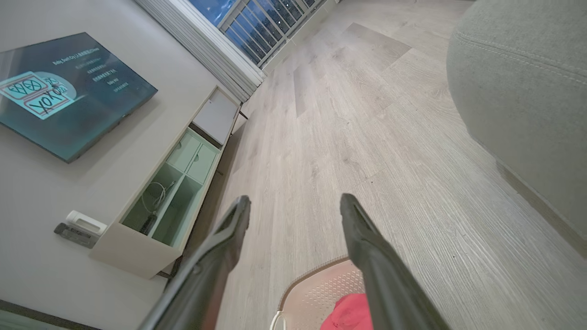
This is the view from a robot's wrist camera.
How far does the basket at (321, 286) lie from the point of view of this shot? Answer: Approximately 55.2 cm.
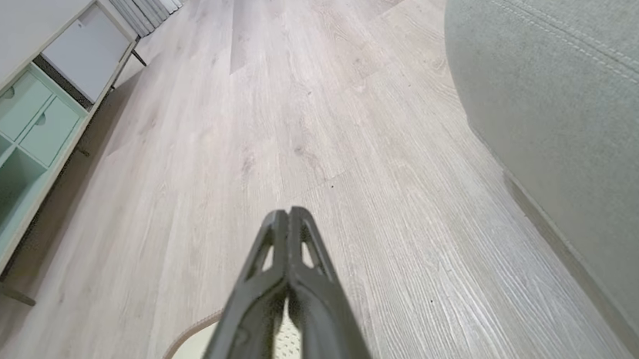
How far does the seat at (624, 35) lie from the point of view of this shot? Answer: Approximately 24.9 cm.
